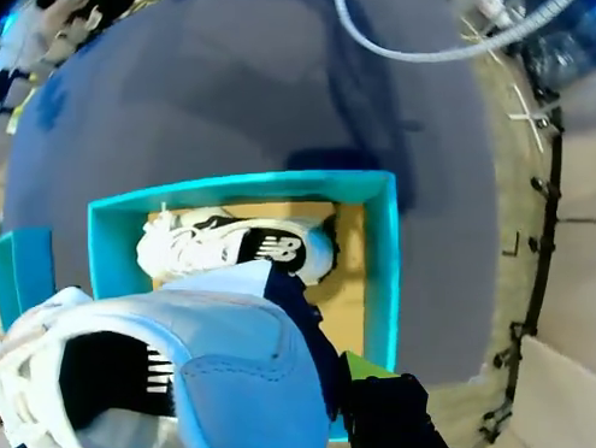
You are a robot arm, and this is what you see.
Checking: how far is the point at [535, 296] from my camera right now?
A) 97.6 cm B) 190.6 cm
A
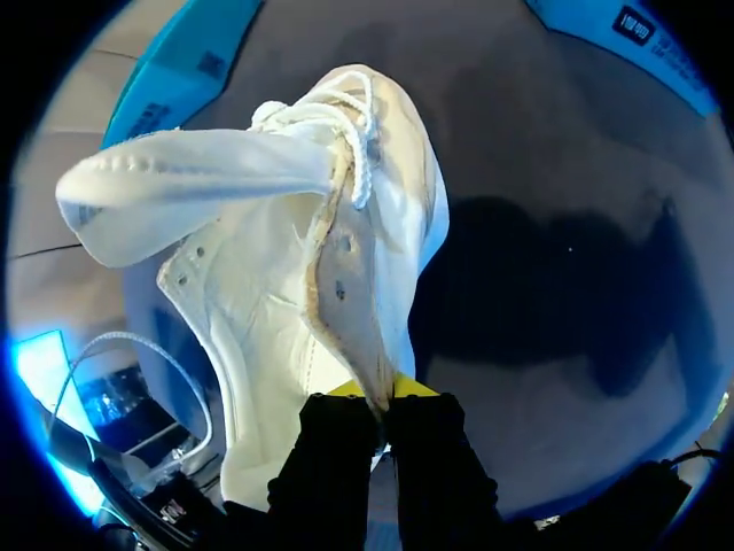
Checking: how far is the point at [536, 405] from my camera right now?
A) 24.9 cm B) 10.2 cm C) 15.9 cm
C
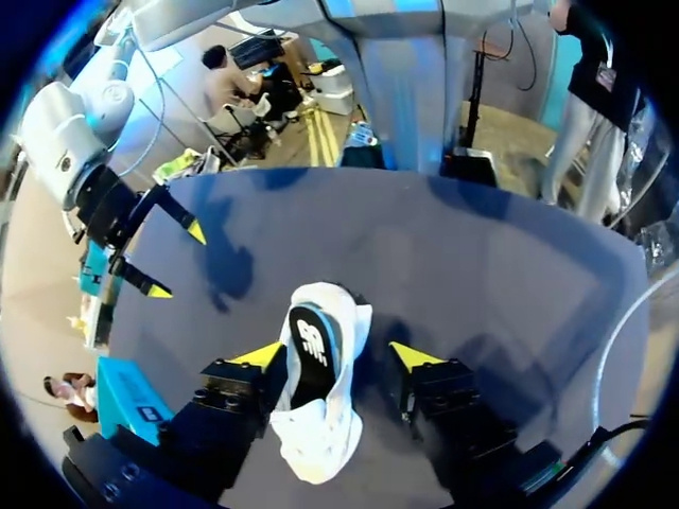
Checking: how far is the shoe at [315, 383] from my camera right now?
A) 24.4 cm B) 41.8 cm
A
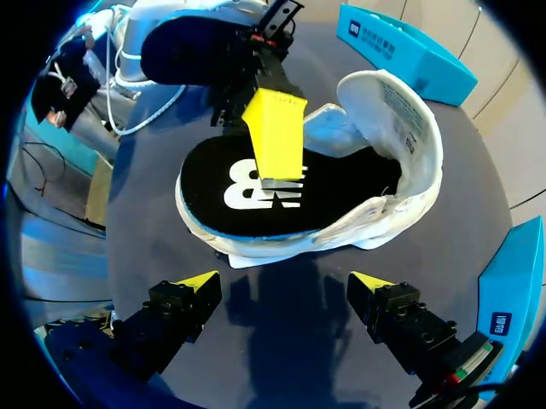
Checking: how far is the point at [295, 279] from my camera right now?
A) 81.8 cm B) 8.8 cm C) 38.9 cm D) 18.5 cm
D
